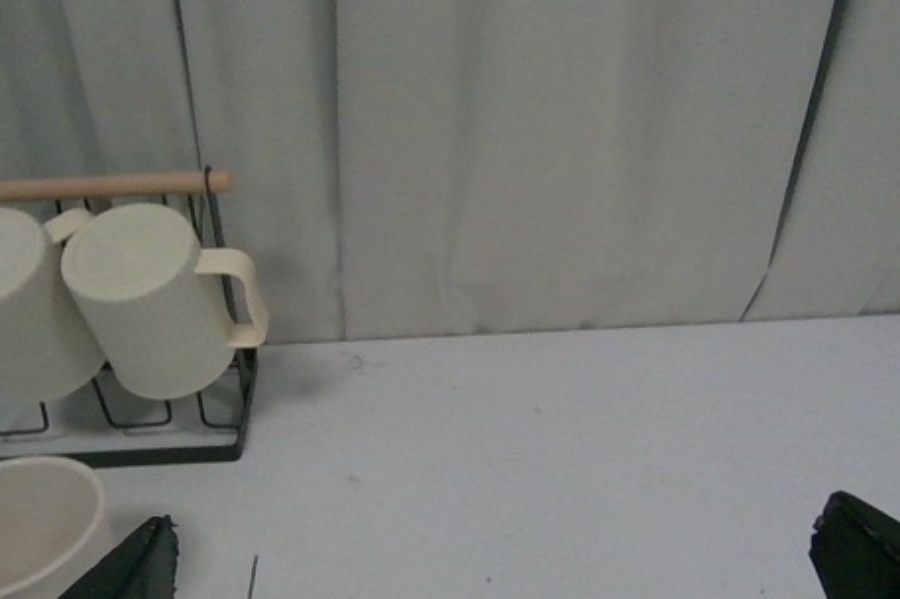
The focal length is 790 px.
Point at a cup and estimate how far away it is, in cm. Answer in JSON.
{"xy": [138, 272], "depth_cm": 42.2}
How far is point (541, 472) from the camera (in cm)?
49.9
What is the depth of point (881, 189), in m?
0.568
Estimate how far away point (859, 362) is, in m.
0.598
